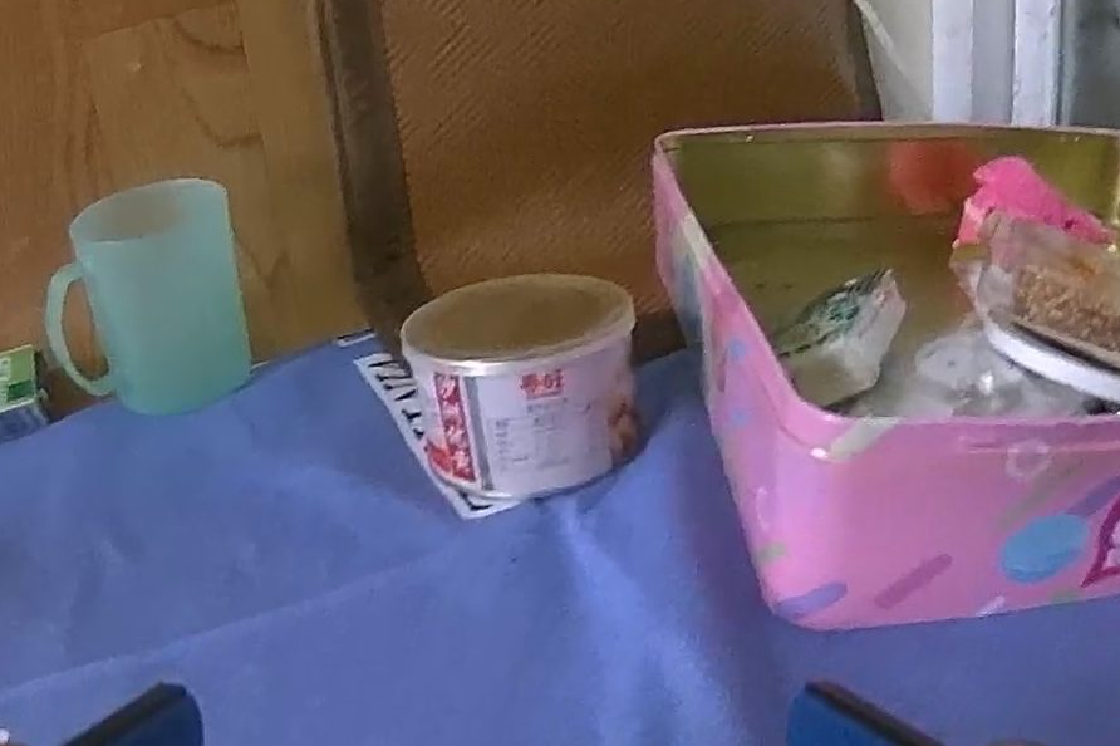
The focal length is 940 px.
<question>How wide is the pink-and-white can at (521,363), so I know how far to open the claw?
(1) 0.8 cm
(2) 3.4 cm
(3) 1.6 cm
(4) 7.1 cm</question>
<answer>4</answer>
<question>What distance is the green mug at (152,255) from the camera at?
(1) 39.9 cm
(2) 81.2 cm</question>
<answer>1</answer>
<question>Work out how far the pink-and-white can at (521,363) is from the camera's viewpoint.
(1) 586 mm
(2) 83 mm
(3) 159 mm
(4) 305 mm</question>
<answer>4</answer>
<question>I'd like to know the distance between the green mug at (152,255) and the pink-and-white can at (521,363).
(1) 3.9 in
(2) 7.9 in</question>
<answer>2</answer>
